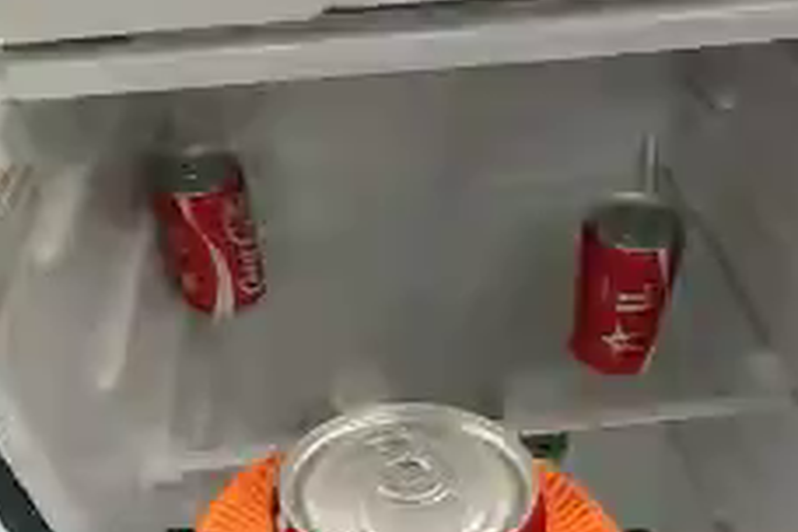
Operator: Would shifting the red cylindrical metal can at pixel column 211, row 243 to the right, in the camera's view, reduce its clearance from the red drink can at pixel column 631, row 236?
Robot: Yes
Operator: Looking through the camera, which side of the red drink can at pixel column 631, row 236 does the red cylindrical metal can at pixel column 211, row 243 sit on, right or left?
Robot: Left
